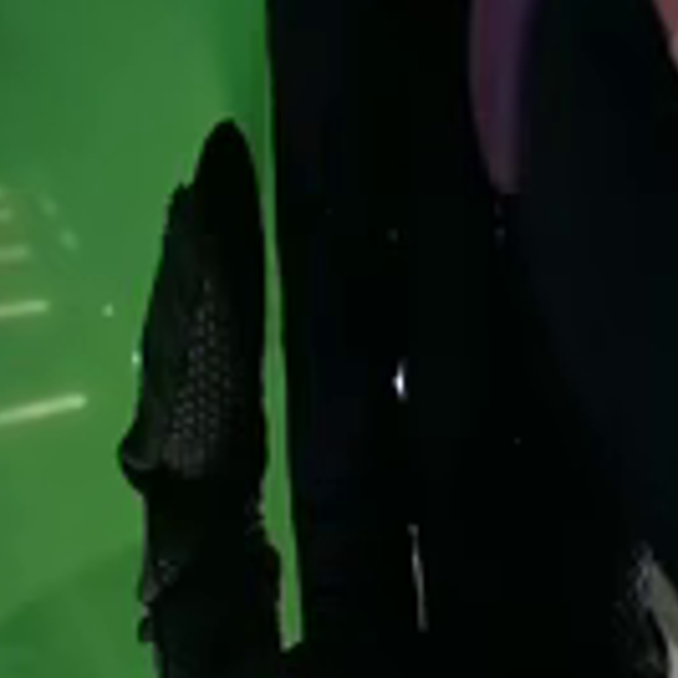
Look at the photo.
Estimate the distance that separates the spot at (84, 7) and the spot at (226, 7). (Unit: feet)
0.9
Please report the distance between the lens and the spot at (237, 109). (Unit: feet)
4.2
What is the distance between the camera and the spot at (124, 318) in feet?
3.9
